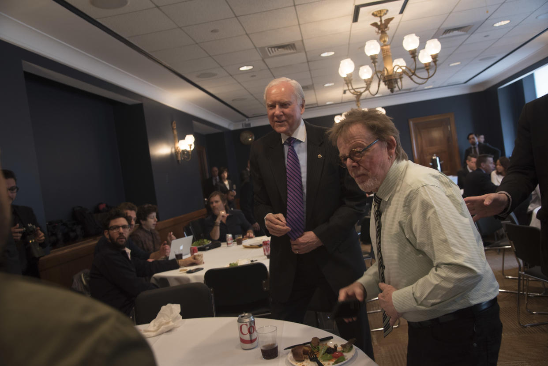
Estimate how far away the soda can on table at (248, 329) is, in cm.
151.9
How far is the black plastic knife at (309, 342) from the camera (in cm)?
142.8
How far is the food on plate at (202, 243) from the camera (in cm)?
449.2
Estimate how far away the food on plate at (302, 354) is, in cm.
134.3
